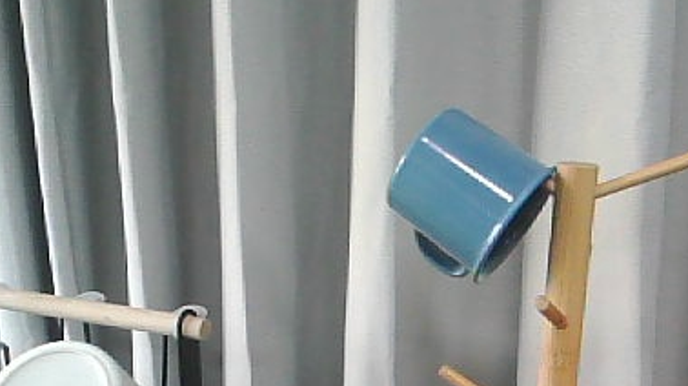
(1) What's the range from the camera to the cup at column 468, row 190 in centimetres? No need to be exact. Tell me briefly.
Solution: Looks like 46 cm.
(2) Could you tell me the width of the cup at column 468, row 190 in centimetres? No need to be exact. Tell me briefly.
Solution: About 8 cm.
